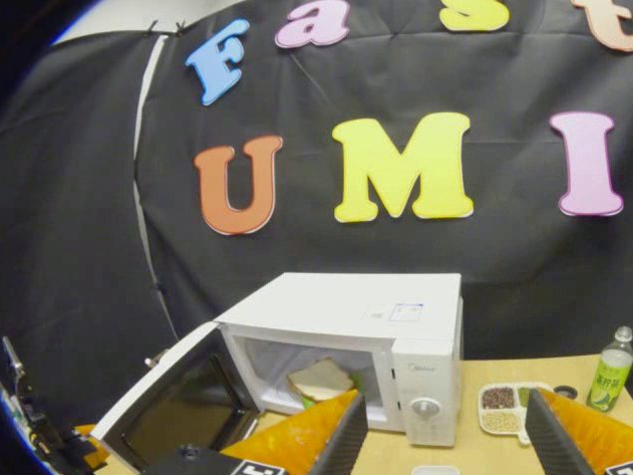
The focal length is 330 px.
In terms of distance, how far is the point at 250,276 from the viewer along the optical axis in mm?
994

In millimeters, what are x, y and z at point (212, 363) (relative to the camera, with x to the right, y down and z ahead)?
(-198, 228, 501)

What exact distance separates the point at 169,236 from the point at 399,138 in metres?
0.863

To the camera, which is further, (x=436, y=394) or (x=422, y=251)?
(x=422, y=251)

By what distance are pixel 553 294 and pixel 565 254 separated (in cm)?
12.5

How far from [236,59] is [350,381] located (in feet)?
3.568

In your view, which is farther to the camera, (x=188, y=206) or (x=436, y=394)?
(x=188, y=206)

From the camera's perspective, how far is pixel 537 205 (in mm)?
622

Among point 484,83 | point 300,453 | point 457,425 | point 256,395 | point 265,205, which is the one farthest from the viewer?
point 265,205

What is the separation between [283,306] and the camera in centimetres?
58.0

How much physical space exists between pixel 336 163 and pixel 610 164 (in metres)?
0.693

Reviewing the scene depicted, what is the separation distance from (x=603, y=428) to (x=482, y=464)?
44.7cm

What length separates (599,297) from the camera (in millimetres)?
563

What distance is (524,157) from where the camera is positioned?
0.626 metres

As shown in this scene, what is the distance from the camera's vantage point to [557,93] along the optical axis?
557mm

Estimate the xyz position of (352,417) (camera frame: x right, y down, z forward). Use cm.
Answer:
(0.9, 8.4, 11.6)

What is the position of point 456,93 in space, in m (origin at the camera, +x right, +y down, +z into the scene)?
(0.313, -0.424, 0.686)

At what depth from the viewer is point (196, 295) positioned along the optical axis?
1.122 meters

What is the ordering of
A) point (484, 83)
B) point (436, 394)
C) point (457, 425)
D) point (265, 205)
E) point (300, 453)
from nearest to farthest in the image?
1. point (300, 453)
2. point (436, 394)
3. point (457, 425)
4. point (484, 83)
5. point (265, 205)

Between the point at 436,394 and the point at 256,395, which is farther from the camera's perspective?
the point at 256,395

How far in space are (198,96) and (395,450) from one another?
123.6 cm

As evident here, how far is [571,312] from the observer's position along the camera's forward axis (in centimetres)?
60.7

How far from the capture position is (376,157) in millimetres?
791
